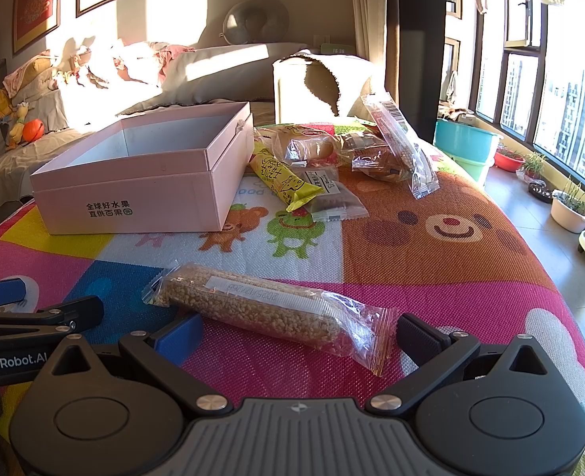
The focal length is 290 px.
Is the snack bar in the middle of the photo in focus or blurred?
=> The snack bar is in focus and easy to make out.
Give me the depth of the pink box seen at 136,176.
=> approx. 198 mm
what depth is point 268,340 at
=> approx. 147 mm
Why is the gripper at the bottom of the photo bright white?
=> It isn't white; it's black.
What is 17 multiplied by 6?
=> 17 multiplied by 6 is 102.
What is the distance between the camera and the teal tub seen at 465,139?
=> approx. 1111 mm
Are the camera and the yellow packet seen at 283,180 more than 110 mm apart? (yes/no)
=> yes
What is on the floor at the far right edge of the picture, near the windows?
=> Potted plants
